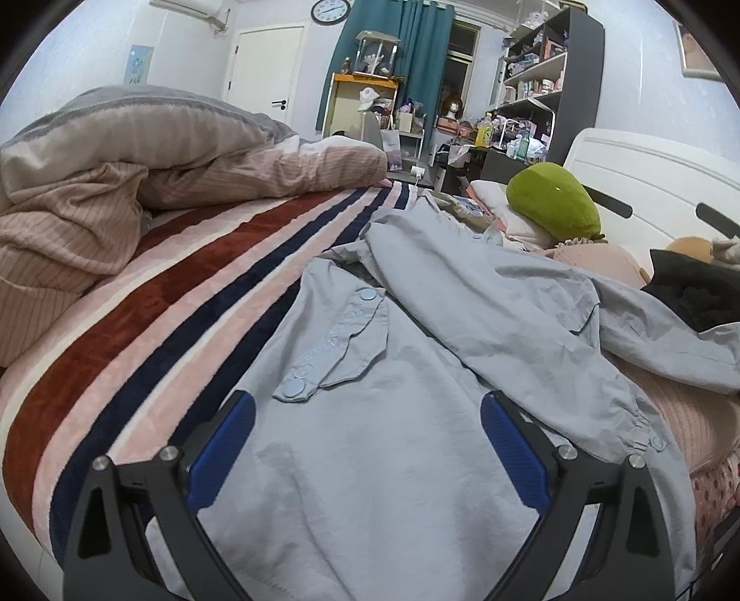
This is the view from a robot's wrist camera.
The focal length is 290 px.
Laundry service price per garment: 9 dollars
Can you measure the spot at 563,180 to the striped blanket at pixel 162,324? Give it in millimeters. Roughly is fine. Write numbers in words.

One thousand three millimetres.

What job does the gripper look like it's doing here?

It appears to be folding a piece of clothing on a bed.

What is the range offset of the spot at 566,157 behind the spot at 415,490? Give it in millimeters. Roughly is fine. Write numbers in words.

Nine hundred thirty-three millimetres.

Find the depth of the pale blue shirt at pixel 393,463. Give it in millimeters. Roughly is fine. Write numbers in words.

One hundred forty-nine millimetres.

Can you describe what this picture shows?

A two-jawed gripper is held over a bed in a cluttered bedroom, with a garment spread out in front of it and bedding, pillows and shelves further back.

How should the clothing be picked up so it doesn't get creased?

Grip it gently by the edges, lift it slowly and smooth it flat before folding.

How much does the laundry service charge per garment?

9 dollars

